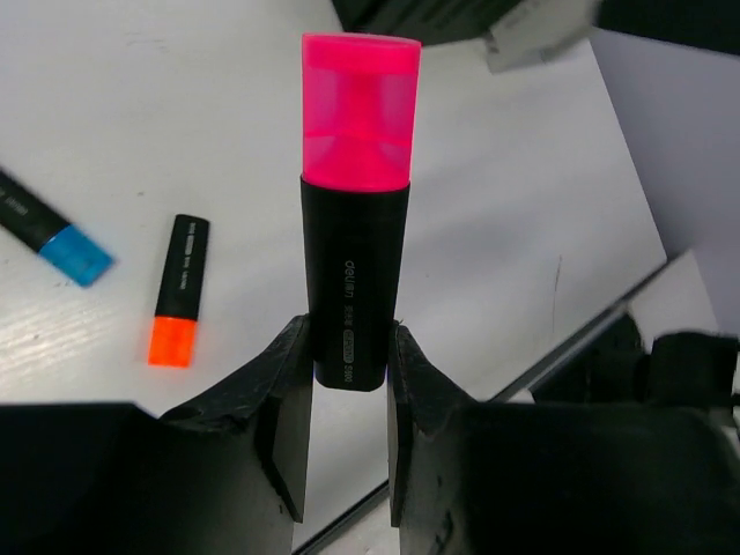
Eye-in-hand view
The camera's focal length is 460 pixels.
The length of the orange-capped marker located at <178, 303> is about 103 mm.
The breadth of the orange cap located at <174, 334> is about 26 mm.
